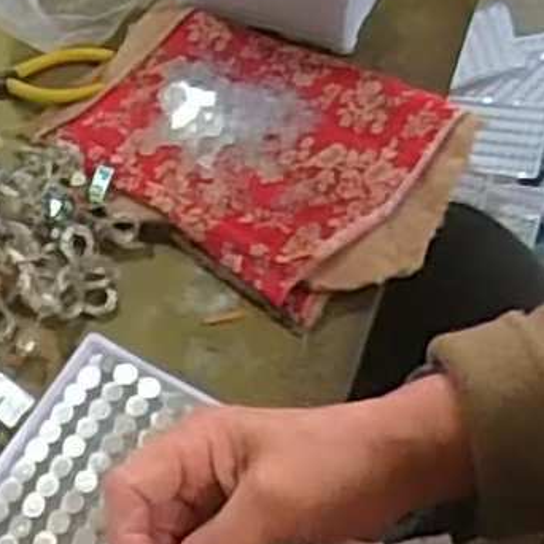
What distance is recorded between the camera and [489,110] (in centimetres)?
110.8

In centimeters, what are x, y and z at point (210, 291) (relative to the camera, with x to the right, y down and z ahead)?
(-3.5, 1.1, 56.4)

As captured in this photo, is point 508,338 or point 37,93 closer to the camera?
point 508,338

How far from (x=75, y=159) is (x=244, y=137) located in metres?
0.10

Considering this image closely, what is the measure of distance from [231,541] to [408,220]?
0.793ft

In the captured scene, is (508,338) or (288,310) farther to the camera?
(288,310)

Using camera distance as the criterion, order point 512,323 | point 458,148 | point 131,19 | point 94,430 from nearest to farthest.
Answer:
point 512,323
point 94,430
point 458,148
point 131,19

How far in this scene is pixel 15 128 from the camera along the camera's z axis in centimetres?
62.9

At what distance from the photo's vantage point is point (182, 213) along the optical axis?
573 mm

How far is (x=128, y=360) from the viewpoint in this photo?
53.0 centimetres

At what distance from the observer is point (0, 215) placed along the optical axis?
21.77 inches

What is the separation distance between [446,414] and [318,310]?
0.492ft

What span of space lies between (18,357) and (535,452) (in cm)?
27.1

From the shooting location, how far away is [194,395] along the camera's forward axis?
0.52 meters

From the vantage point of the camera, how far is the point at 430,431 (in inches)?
16.11

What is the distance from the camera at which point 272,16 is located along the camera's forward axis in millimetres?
650

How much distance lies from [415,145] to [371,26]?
117 mm

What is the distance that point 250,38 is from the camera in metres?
0.65

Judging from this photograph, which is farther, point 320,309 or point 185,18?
point 185,18

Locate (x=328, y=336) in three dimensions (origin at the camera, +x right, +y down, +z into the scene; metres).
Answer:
(0.030, 0.034, 0.551)

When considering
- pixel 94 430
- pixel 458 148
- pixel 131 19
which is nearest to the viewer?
pixel 94 430

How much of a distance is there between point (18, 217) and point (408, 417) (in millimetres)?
259

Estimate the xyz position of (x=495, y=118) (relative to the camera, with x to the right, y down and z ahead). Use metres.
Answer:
(0.240, -0.167, 1.099)
